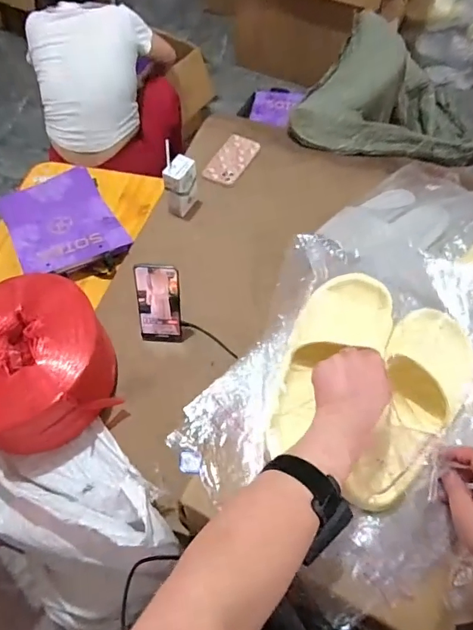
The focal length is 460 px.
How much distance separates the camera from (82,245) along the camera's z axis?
0.964 m

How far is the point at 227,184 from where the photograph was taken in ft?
3.653

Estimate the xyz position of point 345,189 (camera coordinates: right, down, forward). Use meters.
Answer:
(0.252, -0.289, 1.102)

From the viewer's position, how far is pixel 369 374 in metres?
0.473

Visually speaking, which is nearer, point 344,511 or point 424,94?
point 344,511

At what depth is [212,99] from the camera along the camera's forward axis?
2.475m

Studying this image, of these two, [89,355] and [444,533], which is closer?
[444,533]

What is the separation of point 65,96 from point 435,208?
4.172 feet

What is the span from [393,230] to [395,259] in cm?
9.0

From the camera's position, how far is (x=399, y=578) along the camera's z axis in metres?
0.460

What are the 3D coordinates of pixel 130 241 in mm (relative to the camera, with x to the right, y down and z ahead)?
(-231, -158, 1011)

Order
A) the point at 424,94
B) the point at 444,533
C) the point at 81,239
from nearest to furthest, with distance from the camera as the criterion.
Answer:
the point at 444,533
the point at 81,239
the point at 424,94

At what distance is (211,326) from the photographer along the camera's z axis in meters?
0.892

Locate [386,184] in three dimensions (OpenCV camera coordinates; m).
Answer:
(0.349, -0.303, 1.115)

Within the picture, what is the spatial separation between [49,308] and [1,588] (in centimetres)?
104.0

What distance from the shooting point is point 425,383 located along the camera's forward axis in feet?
1.666

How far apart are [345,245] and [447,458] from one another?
50.3cm

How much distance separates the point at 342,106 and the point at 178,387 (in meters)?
0.805

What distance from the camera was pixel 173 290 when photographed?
0.806m

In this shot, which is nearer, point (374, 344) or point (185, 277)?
point (374, 344)

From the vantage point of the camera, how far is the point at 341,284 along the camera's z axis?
60.0 cm

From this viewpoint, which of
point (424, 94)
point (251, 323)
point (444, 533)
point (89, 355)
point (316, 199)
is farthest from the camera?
point (424, 94)

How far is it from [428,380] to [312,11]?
2.313 metres
